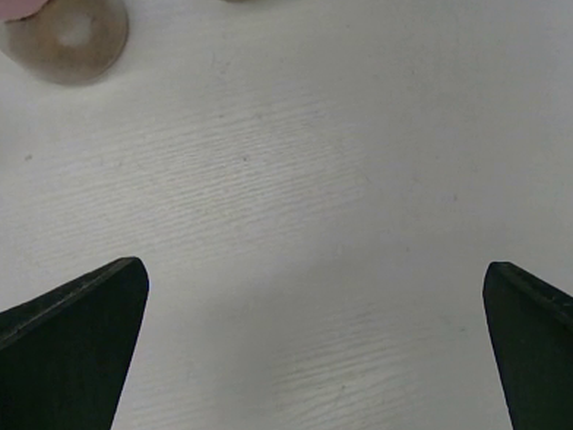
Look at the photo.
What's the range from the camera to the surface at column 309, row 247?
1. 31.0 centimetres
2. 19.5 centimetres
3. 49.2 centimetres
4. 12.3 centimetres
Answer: 1.
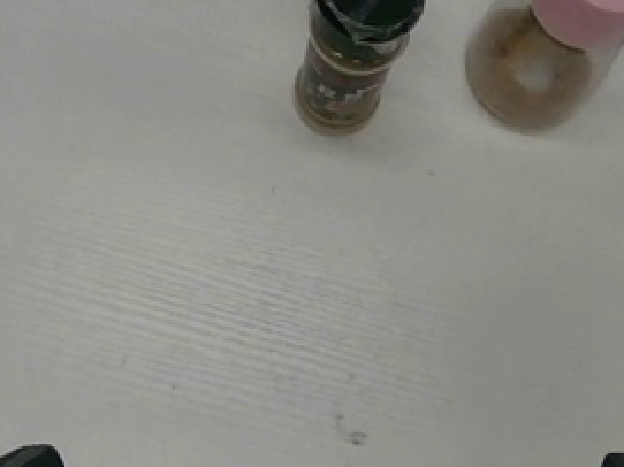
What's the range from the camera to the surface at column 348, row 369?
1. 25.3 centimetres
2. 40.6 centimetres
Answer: 2.
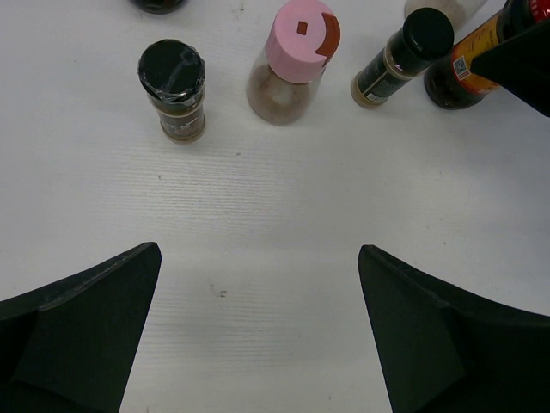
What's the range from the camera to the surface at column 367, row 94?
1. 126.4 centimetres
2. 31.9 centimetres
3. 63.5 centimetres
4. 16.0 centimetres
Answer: 2.
